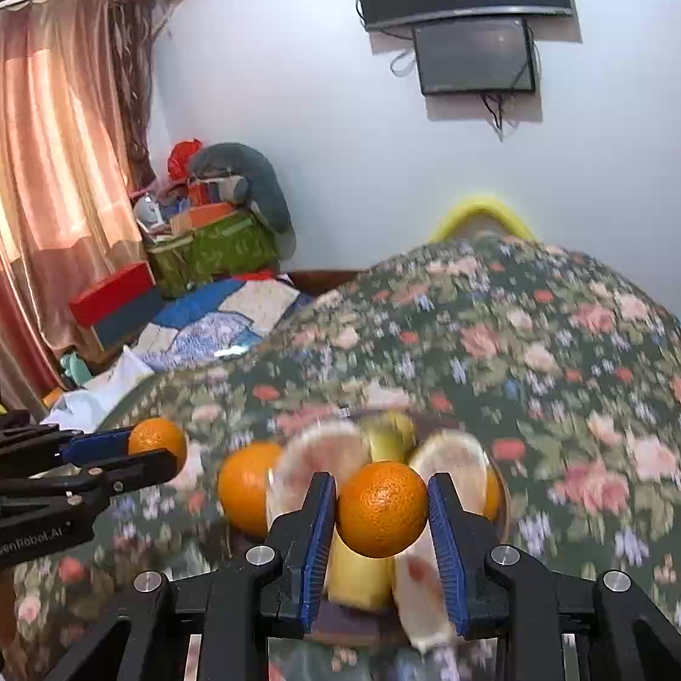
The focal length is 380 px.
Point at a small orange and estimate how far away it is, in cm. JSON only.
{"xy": [383, 505], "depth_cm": 10.7}
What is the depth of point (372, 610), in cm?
19.2
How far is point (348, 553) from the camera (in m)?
0.19
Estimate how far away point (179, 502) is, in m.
0.27
